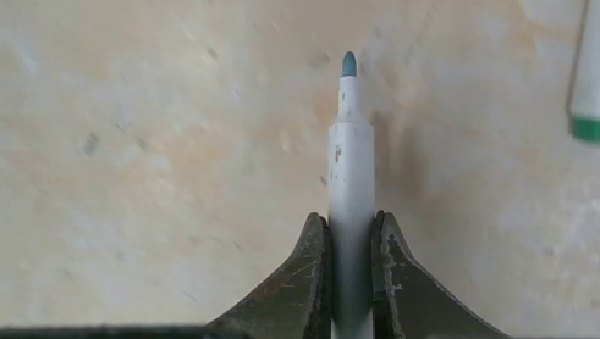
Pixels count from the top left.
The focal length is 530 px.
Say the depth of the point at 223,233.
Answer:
Approximately 177 mm
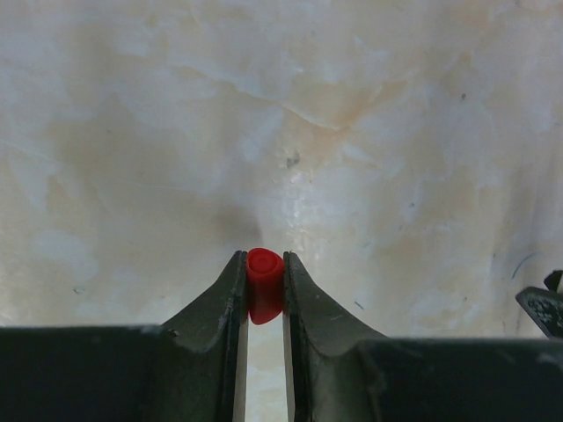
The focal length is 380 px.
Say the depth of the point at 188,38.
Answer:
Approximately 135 mm
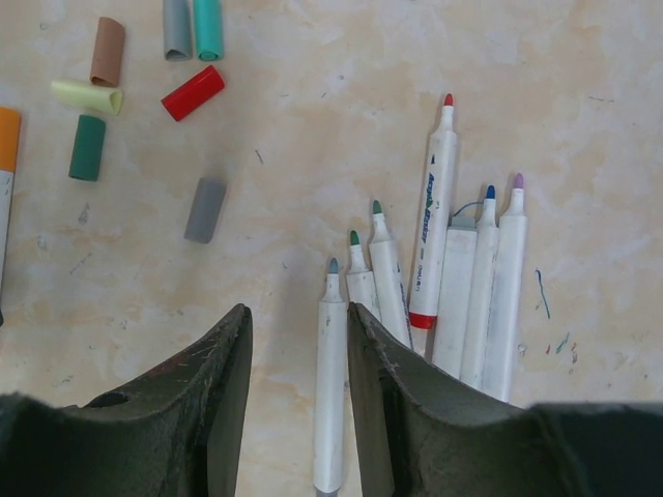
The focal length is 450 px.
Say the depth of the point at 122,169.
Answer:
Approximately 216 mm
